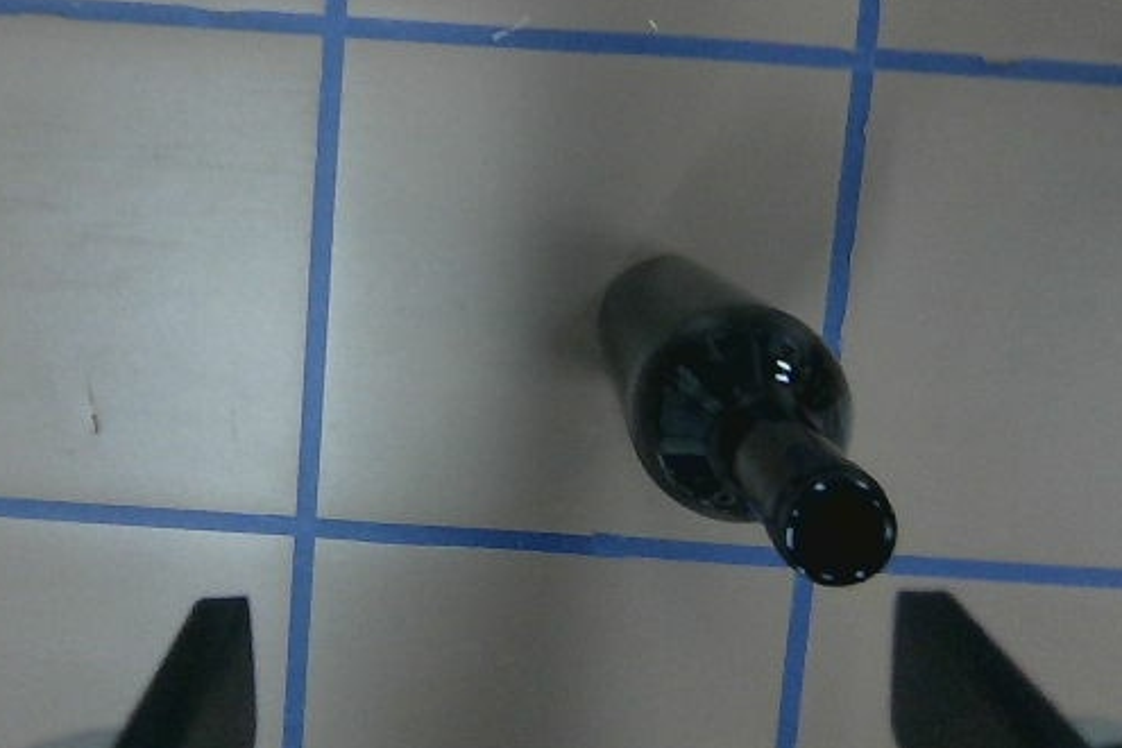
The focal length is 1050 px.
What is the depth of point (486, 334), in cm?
49.4
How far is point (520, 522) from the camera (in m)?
0.504
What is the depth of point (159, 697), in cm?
11.8
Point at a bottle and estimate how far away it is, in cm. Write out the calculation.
Location: (737, 397)
Edges: (696, 512), (804, 328)
Apparent size = sqrt((804 - 696)^2 + (512 - 328)^2) = 213 px
Actual size ≈ 6.9 cm
Distance from the camera = focal length * actual size / apparent size = 1050 * 6.9 / 213 = 34.0 cm
